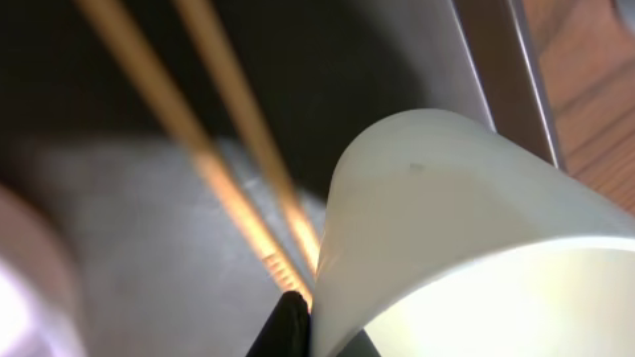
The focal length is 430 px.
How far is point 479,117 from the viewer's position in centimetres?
16.2

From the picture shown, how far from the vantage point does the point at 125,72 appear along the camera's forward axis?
0.404 feet

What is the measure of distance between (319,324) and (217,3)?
0.095m

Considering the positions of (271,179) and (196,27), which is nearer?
(196,27)

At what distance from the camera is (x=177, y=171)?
0.138 m

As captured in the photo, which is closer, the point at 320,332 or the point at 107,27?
the point at 320,332

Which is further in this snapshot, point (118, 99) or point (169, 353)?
point (169, 353)

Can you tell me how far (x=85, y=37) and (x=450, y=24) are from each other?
0.377 ft

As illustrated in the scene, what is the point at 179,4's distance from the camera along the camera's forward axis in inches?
4.75

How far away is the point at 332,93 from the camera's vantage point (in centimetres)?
14.3

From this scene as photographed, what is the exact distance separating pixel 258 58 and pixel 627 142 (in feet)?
0.555

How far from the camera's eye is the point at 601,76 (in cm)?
17.5

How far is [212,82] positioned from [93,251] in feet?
0.225

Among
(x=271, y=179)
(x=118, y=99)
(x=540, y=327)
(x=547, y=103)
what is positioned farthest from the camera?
(x=547, y=103)

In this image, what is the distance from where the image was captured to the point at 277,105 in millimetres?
139

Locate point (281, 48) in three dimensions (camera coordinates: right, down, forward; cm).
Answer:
(-1.1, -4.1, 13.3)

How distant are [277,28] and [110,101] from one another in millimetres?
55

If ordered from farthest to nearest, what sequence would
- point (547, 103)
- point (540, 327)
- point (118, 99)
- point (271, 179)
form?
point (547, 103) → point (271, 179) → point (118, 99) → point (540, 327)

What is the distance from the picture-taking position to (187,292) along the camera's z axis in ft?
0.510

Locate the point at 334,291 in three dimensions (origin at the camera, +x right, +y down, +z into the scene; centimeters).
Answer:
(0.3, 2.0, 7.6)

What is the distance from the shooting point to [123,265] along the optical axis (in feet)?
0.475

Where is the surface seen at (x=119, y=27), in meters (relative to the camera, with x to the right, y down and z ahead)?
(-0.056, -0.043, 0.118)

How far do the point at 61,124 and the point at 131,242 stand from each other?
0.144 feet
